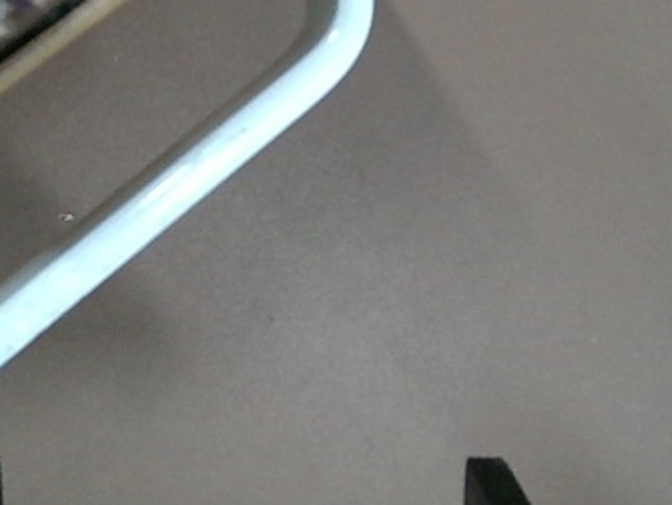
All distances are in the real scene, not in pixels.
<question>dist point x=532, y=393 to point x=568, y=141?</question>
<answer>9.8 cm</answer>
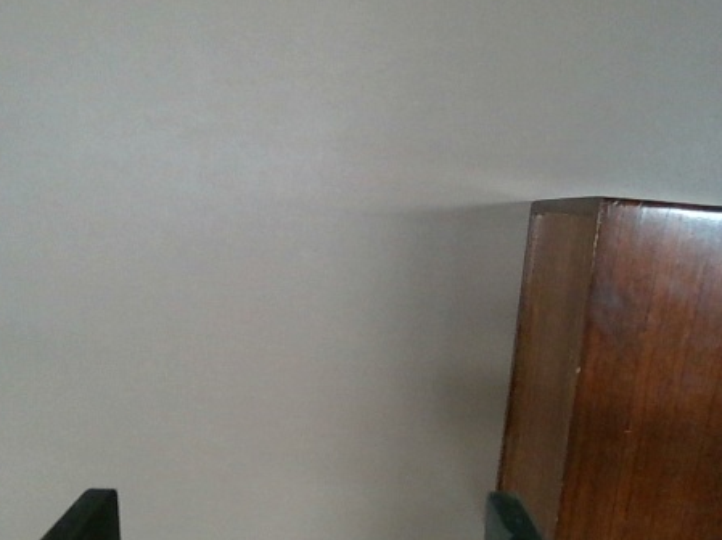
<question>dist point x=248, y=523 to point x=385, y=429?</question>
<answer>18.0 cm</answer>
